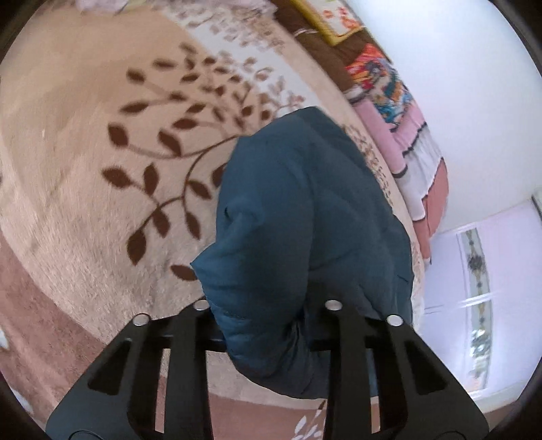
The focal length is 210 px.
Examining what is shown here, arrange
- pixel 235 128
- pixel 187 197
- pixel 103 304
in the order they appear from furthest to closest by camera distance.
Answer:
pixel 235 128 > pixel 187 197 > pixel 103 304

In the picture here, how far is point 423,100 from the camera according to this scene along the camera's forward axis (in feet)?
2.944

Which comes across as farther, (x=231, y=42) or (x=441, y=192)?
(x=441, y=192)

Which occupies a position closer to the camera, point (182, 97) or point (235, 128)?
point (182, 97)

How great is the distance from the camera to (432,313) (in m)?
1.264

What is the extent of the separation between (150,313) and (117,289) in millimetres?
28

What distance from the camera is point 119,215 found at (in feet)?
0.379

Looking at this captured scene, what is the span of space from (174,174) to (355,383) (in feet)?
0.561

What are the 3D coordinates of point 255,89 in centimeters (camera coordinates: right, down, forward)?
(-1.8, -18.8, 26.3)

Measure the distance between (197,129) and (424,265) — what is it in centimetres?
148.8

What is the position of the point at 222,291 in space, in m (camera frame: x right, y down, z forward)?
(-0.018, 0.030, 0.078)

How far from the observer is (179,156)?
0.159 metres

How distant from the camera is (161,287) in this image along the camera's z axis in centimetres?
12.4

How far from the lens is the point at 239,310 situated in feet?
0.251

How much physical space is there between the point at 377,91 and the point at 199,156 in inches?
34.88

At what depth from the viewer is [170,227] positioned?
0.461ft

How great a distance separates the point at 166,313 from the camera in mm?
120
